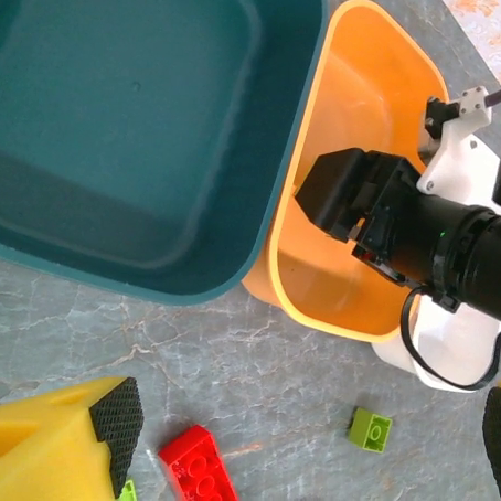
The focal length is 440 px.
**Is the tool tip closer to the red lego at (204,468) or the green lego at (369,429)? Answer in a sentence.**
Closer one's the red lego.

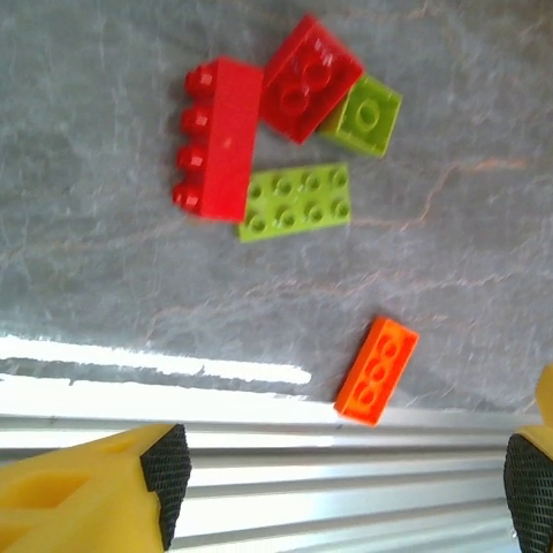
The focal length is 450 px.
**Is the tool tip closer to the green plate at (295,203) or the small green brick at (366,115)? Answer in a sentence.**
Closer one's the green plate.

